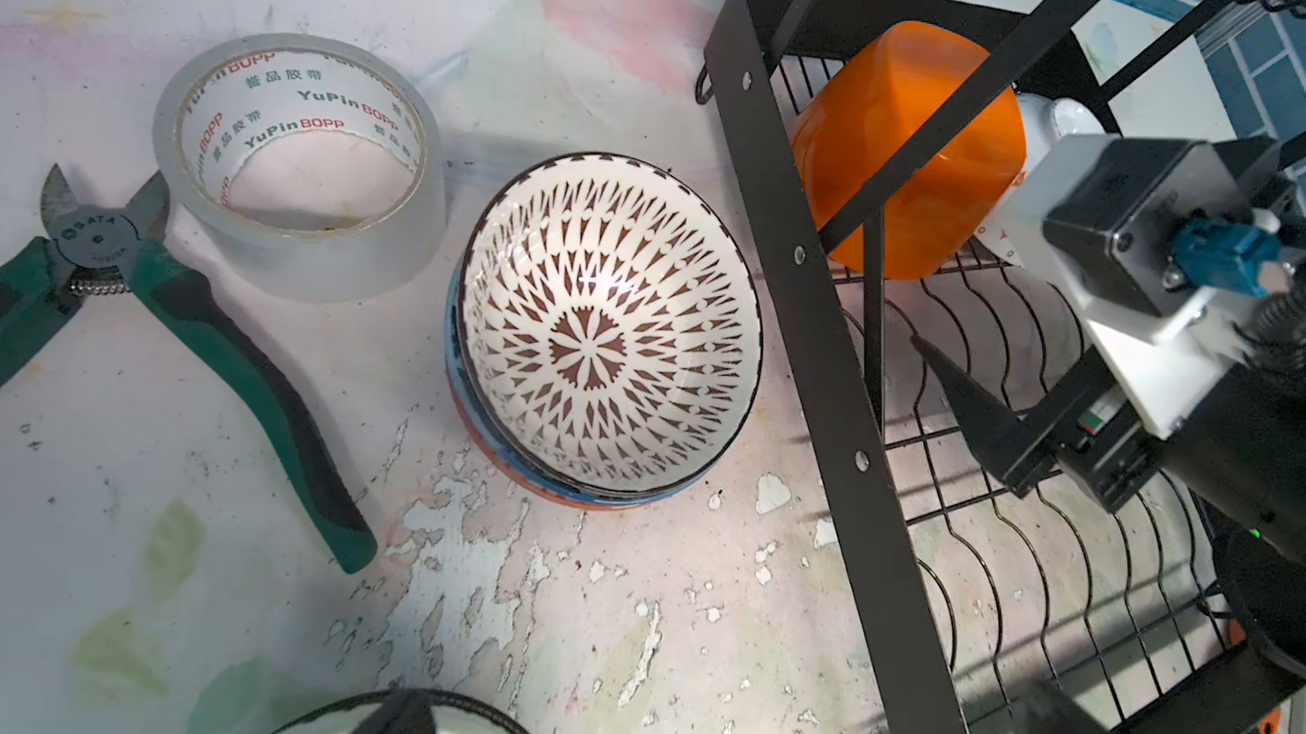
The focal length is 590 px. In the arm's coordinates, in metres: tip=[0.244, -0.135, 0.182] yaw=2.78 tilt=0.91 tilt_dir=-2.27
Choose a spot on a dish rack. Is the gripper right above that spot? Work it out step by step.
Dish rack: at (1002, 589)
Where the gripper would land: (547, 656)
Error right in the picture: about 0.251 m
Error up in the picture: about 0.026 m
Picture right, in the arm's axes = (cos(yaw), sin(yaw)) = (cos(2.78), sin(2.78)) = (-0.935, 0.354)
Picture up, in the arm's axes = (-sin(yaw), cos(yaw)) = (-0.354, -0.935)
Move = error right * picture right + error up * picture up = 0.251 * (-0.935, 0.354) + 0.026 * (-0.354, -0.935) = (-0.244, 0.065) m
Goal = tip + move = (0.244, -0.135) + (-0.244, 0.065) = (0.000, -0.070) m
Length of the move = sqrt((-0.244)^2 + 0.065^2) = 0.253 m
Lined up (within 0.02 m)? 0.253 >= 0.02, so no
